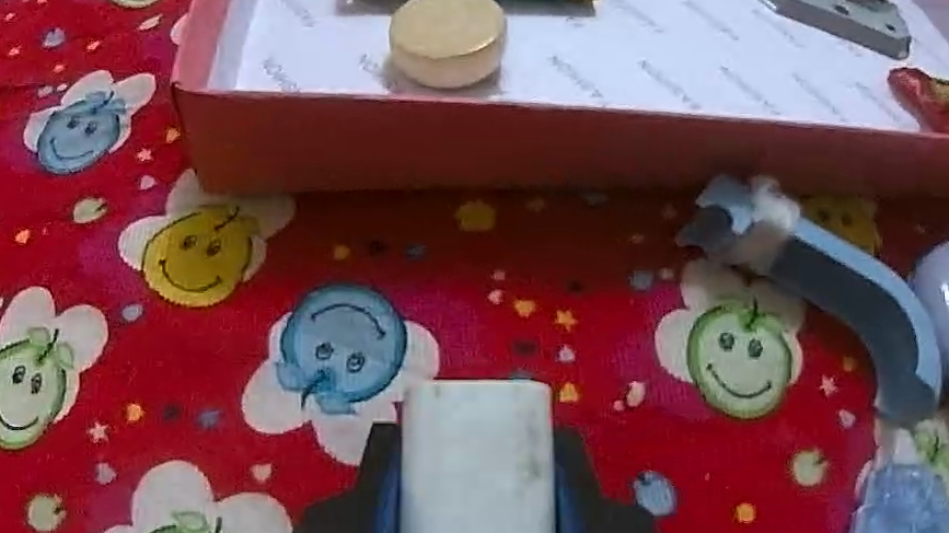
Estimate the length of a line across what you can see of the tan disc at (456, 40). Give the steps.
Actual span ≈ 3.0 cm
Edges: (389, 40), (505, 40)
Span in pixels = 505 − 389 = 116 px
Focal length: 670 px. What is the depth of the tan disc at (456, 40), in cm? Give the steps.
Depth = focal length × actual span ÷ span in pixels = 670 × 3.0 ÷ 116 = 17.3 cm
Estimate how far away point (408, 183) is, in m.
0.149
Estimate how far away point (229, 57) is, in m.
0.163
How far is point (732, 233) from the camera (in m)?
0.138
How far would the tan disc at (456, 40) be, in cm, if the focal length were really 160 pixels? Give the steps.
Depth = focal length × actual span ÷ span in pixels = 160 × 3.0 ÷ 116 = 4.1 cm
